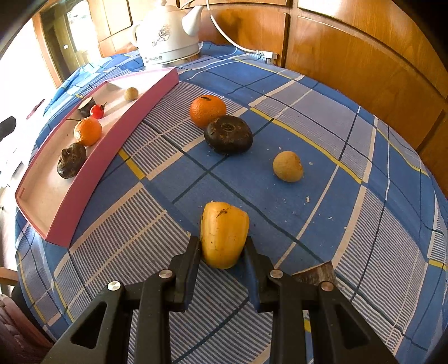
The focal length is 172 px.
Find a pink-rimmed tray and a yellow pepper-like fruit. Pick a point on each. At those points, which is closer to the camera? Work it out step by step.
Pink-rimmed tray: at (92, 171), depth ≈ 13.6 cm
Yellow pepper-like fruit: at (224, 234), depth ≈ 10.4 cm
Comparison: 10.4 < 13.6
Closer to the camera: yellow pepper-like fruit
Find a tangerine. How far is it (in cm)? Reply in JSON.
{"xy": [207, 111], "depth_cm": 16.2}
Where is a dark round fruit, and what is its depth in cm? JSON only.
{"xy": [228, 134], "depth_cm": 15.0}
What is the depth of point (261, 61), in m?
0.304
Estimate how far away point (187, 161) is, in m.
0.162
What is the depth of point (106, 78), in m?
0.327
